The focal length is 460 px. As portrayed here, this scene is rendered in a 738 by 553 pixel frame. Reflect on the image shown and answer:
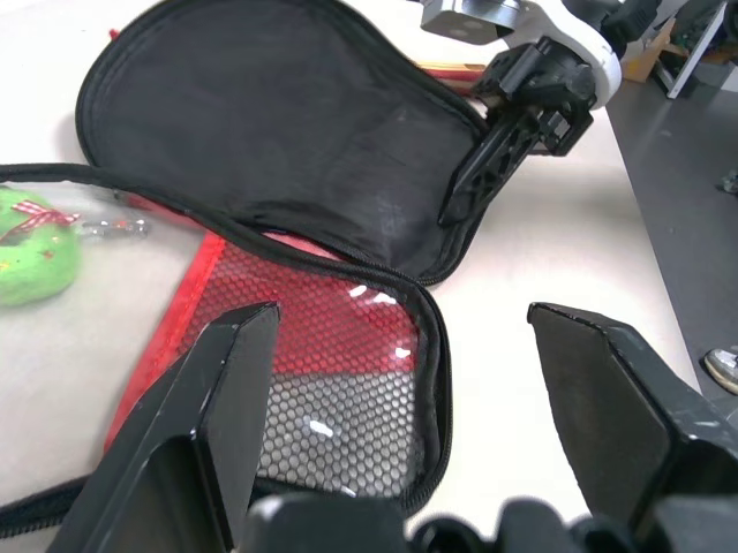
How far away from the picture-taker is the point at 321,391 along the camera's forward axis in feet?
0.631

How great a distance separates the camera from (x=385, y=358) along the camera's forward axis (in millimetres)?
207

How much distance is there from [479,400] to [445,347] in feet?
0.092

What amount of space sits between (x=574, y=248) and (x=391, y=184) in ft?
0.408

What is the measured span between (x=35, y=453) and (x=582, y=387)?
7.56 inches

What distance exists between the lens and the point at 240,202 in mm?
253

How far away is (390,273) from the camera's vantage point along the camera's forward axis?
0.235m

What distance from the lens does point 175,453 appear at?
0.192ft

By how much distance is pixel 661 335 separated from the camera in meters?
0.240

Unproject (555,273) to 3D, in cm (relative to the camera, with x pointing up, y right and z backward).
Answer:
(0.2, 11.2, -27.1)

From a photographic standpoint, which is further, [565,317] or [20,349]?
[20,349]

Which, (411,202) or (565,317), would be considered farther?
(411,202)

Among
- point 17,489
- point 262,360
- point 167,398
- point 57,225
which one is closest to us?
point 167,398

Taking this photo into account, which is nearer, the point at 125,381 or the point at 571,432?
the point at 571,432

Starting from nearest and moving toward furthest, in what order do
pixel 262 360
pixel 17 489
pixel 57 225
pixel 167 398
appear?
pixel 167 398
pixel 262 360
pixel 17 489
pixel 57 225

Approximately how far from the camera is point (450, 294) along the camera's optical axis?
0.813 ft

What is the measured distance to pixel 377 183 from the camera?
281 mm

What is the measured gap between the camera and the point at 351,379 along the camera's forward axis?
7.80 inches

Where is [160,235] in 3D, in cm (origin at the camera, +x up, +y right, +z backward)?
(2.3, -11.2, -24.5)

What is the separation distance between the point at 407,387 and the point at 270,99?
8.39 inches

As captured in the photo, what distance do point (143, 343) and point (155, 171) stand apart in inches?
4.17

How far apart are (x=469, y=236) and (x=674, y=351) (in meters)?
0.121

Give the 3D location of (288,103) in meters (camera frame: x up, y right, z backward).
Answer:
(0.117, -0.054, -0.304)
